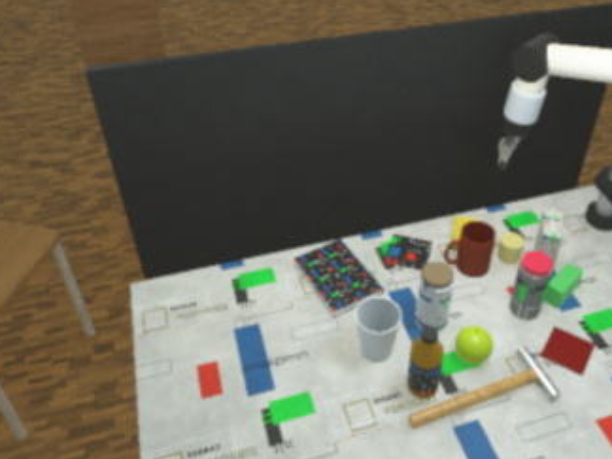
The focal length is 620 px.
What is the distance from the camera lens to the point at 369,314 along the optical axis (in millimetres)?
1209

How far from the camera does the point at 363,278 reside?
52.97 inches

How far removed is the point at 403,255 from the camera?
1.376m

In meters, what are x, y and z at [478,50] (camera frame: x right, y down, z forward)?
(0.456, -0.471, 1.576)

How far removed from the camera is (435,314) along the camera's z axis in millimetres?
1208

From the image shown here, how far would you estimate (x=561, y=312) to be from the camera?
1.272 meters

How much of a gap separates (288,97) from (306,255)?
411mm

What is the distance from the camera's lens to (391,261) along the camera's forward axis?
1390mm

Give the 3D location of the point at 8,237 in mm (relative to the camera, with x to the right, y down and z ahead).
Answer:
(-865, 19, 1927)

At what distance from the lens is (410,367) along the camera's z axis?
1113mm

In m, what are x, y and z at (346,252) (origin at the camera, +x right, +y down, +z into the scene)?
(0.095, 0.051, 1.407)

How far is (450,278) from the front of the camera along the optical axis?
3.816 feet

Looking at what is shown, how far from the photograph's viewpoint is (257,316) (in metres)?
1.308
